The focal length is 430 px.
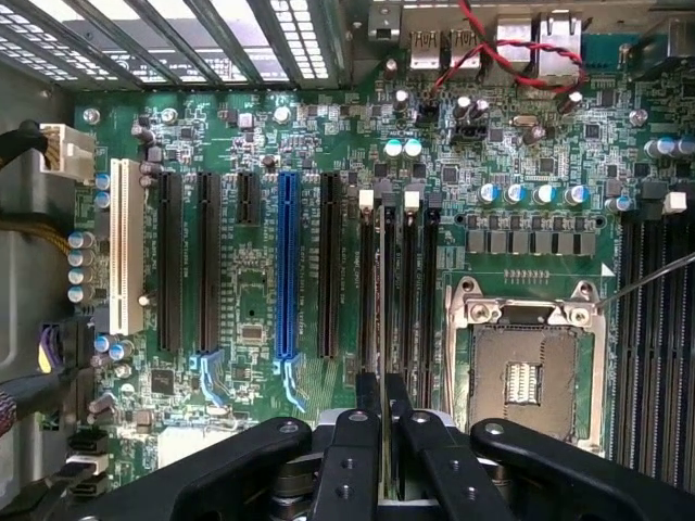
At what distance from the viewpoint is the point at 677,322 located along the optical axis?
20.2 centimetres

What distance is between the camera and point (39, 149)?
0.179 m

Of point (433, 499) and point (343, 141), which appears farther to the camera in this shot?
point (343, 141)

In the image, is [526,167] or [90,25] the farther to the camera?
[526,167]

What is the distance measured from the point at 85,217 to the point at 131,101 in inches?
2.58

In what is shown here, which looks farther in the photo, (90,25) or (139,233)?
(139,233)

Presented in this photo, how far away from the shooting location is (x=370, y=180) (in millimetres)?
213

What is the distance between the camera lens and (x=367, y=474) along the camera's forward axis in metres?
0.082

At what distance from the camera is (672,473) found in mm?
204

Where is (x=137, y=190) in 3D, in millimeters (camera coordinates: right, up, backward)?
(-105, 38, -212)

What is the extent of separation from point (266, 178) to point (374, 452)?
0.517 ft

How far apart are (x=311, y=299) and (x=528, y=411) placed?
12.1cm

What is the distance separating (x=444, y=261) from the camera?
0.211 metres

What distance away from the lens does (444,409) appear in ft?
0.688

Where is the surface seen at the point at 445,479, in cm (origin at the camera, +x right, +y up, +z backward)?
(1.9, -4.1, -8.0)

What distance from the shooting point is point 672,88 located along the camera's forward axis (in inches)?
7.95

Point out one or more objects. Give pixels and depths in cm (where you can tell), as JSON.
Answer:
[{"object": "ram", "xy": [383, 315]}, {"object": "CPU socket", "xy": [527, 373], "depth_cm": 20.8}]

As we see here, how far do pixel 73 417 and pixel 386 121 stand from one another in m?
0.214
